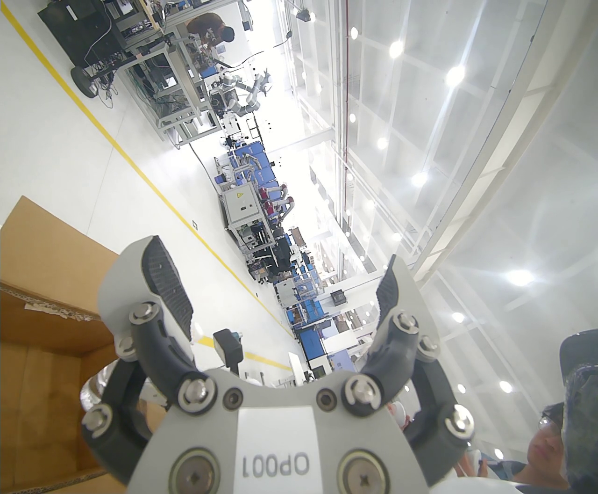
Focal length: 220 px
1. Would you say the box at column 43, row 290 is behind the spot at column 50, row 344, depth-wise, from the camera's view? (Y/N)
N
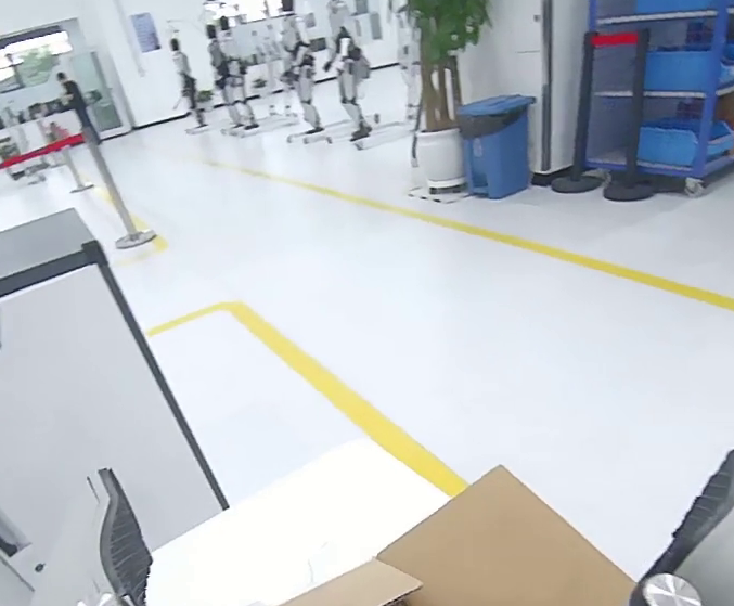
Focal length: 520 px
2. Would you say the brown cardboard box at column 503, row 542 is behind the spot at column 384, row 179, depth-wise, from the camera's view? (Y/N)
N
